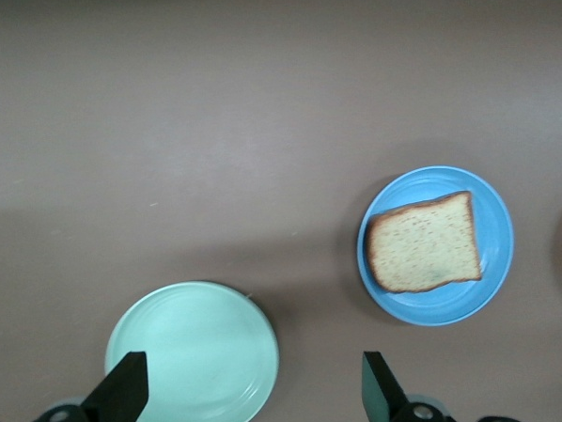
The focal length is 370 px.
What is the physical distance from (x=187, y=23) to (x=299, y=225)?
27.4 cm

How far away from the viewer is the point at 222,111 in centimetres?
44.0

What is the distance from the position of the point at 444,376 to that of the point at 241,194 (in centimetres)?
36.5

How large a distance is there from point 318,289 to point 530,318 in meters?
0.298

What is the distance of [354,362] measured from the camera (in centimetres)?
47.1

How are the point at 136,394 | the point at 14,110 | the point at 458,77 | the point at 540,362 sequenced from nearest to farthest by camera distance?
the point at 136,394
the point at 14,110
the point at 458,77
the point at 540,362

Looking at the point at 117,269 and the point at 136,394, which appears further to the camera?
the point at 117,269

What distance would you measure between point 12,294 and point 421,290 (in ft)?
1.630

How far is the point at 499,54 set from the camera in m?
0.466

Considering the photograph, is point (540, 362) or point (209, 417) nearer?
point (209, 417)

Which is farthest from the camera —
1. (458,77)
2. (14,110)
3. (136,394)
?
(458,77)

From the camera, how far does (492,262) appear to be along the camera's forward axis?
1.520 feet

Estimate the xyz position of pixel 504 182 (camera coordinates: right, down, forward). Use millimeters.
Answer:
(292, -37, 476)

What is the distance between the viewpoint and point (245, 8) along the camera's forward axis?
0.436 meters

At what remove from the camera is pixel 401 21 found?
45.3 cm

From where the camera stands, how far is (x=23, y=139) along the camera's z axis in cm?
42.1

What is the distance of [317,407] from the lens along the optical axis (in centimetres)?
47.0

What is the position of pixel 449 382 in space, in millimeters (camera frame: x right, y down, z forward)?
(229, 233, 484)

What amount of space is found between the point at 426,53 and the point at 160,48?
1.064 ft

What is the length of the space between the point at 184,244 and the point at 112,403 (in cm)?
33.4

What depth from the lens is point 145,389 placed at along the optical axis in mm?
147

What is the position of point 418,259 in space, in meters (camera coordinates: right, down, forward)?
(0.169, 0.060, 0.446)
